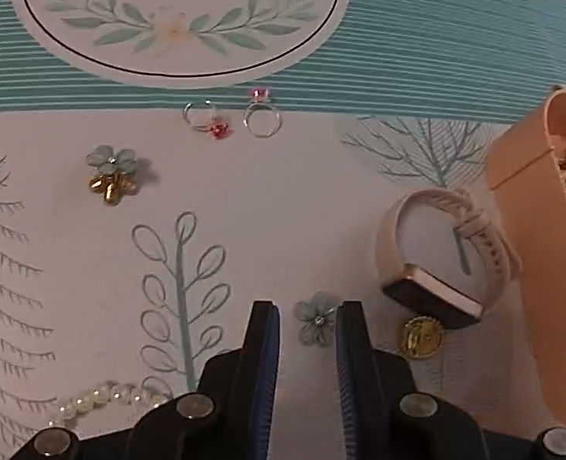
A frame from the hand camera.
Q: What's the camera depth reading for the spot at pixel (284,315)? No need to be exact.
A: 189 mm
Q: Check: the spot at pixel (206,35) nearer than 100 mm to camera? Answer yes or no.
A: no
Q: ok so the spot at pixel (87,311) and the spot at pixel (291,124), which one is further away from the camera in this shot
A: the spot at pixel (291,124)
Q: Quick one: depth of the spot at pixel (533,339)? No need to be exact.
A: 212 mm
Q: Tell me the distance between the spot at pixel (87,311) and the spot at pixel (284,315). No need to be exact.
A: 78 mm
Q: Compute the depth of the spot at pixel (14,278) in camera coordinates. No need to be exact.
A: 165 mm
